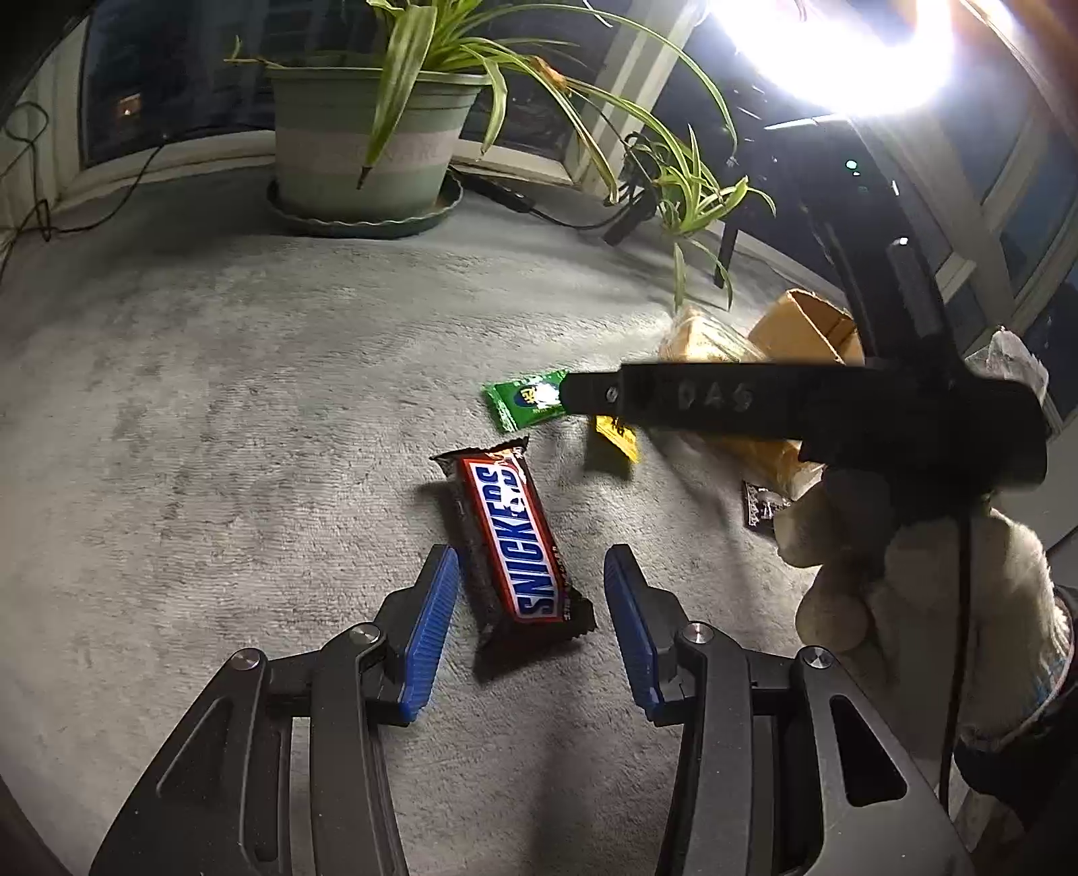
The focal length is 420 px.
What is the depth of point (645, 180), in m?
0.27
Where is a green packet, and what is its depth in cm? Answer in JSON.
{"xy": [522, 403], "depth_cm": 18.4}
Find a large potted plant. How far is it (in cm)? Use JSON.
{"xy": [354, 138], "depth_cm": 16.8}
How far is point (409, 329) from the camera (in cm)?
19.3
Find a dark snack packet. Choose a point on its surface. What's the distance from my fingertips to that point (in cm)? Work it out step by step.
Where the fingertips would meet: at (531, 555), depth ≈ 13.1 cm
Dark snack packet: at (529, 604), depth ≈ 12.1 cm
Forward = object depth - fingertip depth = 12.1 - 13.1 = -1.0 cm
Right of the fingertips ≈ -0.1 cm
Down from the fingertips ≈ 1.3 cm
Distance = √(forward² + right² + down²) = √((-1.0)² + (-0.1)² + 1.3²) = 1.6 cm
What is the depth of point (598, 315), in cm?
25.2
